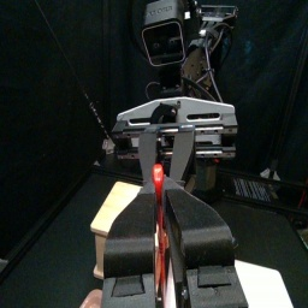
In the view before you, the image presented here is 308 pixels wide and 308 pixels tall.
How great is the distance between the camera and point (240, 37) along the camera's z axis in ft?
2.300

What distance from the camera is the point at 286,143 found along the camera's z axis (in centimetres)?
77.5

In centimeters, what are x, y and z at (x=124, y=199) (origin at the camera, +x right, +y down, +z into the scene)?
(-7.1, 7.9, 44.8)

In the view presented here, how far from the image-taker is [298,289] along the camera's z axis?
436 mm

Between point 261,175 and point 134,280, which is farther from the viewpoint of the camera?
point 261,175

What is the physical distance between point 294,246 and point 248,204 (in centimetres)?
15.5

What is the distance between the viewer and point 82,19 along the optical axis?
1.985 ft

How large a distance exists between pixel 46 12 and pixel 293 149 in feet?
3.067

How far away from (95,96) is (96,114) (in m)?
0.053

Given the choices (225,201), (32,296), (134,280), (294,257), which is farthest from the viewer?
(225,201)

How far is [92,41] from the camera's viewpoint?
671 millimetres

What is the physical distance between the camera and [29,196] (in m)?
0.465

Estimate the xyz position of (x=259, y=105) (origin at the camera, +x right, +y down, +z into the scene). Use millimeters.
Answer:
(421, -150, 752)

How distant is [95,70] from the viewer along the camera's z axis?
716 millimetres

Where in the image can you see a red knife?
[158,202]

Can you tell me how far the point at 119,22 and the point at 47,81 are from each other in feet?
1.238

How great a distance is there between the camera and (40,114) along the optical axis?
473 mm

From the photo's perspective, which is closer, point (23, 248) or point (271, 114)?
point (23, 248)
